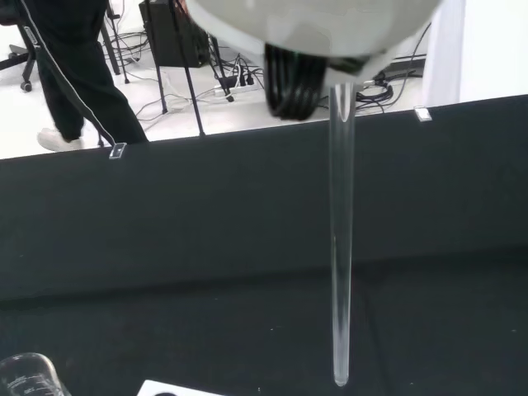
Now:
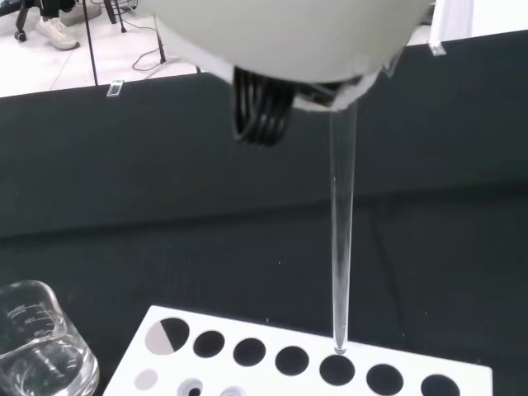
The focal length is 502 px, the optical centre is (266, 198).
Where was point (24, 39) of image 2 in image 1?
[29, 89]
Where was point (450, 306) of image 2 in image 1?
[437, 376]
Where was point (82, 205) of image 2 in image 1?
[81, 269]
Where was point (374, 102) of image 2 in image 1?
[364, 167]
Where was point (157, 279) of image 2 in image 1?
[153, 346]
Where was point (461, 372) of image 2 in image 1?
out of view
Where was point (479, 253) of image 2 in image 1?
[465, 322]
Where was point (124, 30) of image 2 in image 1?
[127, 82]
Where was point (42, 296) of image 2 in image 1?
[42, 368]
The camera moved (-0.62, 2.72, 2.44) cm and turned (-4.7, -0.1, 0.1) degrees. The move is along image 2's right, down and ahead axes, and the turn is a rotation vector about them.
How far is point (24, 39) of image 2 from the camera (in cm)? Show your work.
In image 1: (29, 89)
Lens distortion: small
Without the rotation = (29, 89) rotated by (4.7, 0.1, -0.1) degrees = (25, 46)
Shift in y = 46 - 39 = 7 px, too small to triangulate
Depth: about 293.4 cm
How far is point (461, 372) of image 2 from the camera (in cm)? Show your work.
In image 1: out of view, so can't triangulate
Depth: about 30.1 cm
